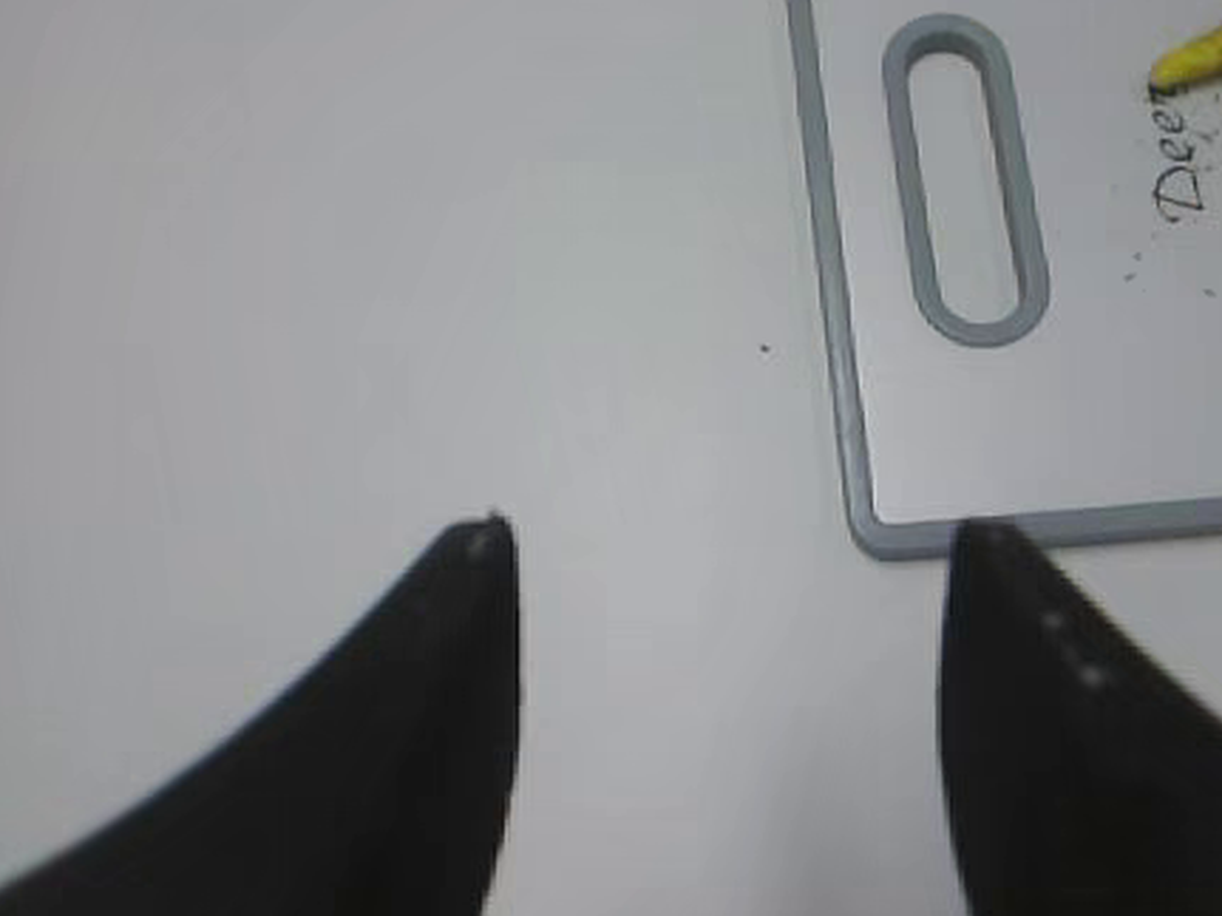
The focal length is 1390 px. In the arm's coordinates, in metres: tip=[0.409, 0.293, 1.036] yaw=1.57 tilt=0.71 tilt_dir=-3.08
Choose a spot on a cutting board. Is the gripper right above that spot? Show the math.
Cutting board: at (1124, 313)
Going straight down, the gripper lands at: (765, 728)
Gap right in the image ≈ 0.104 m
Gap up in the image ≈ 0.114 m
Image right, in the arm's axes = (cos(yaw), sin(yaw)) = (cos(1.57), sin(1.57)) = (0.001, 1.000)
Image up, in the arm's axes = (-sin(yaw), cos(yaw)) = (-1.000, 0.001)
Move = gap right × image right + gap up × image up = 0.104 × (0.001, 1.000) + 0.114 × (-1.000, 0.001) = (-0.114, 0.104) m
New position = tip + move = (0.409, 0.293) + (-0.114, 0.104) = (0.295, 0.397) m
Length of the move = √((-0.114)² + 0.104²) = 0.154 m
Lined up (within 0.02 m)? 0.154 ≥ 0.02, so no
